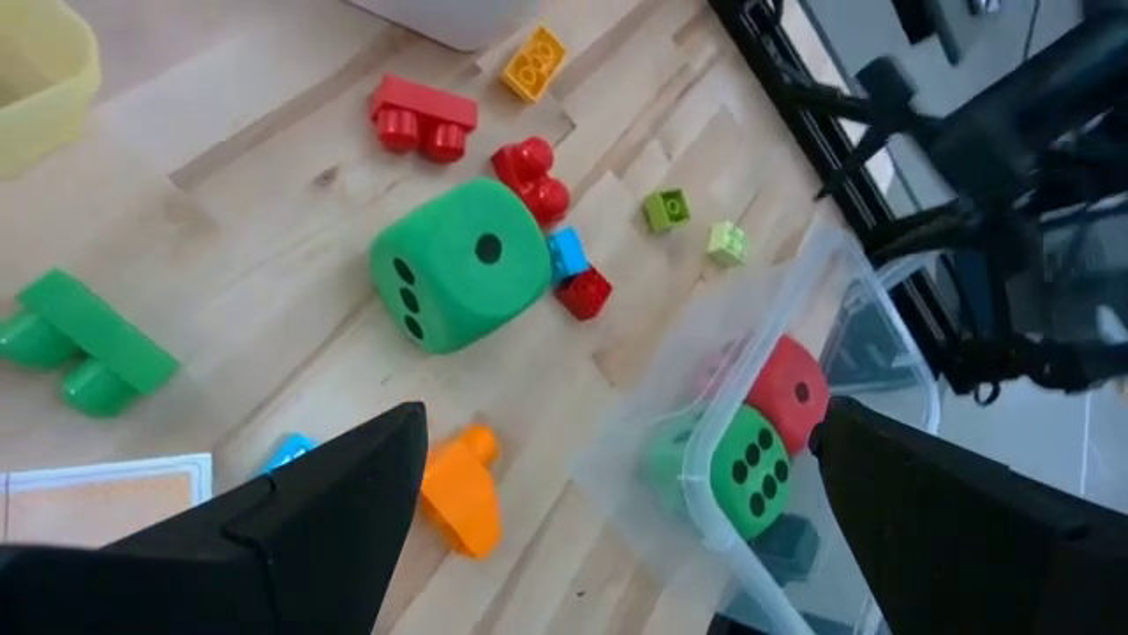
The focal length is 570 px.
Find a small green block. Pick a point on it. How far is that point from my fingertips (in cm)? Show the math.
Where the fingertips would meet: at (622, 423), depth ≈ 11.0 cm
Small green block: at (727, 235), depth ≈ 54.1 cm
Ahead = object depth - fingertip depth = 54.1 - 11.0 = 43.1 cm
Right of the fingertips ≈ 14.0 cm
Down from the fingertips ≈ -10.2 cm
Straight-line distance = sqrt(ahead^2 + right^2 + down^2) = sqrt(43.1^2 + 14.0^2 + (-10.2)^2) = 46.5 cm
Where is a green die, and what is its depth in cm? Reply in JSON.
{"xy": [749, 475], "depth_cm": 40.5}
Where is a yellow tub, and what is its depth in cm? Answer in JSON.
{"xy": [48, 44], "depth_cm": 25.6}
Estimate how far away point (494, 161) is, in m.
0.420
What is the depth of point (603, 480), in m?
0.430
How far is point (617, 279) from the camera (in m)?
0.474
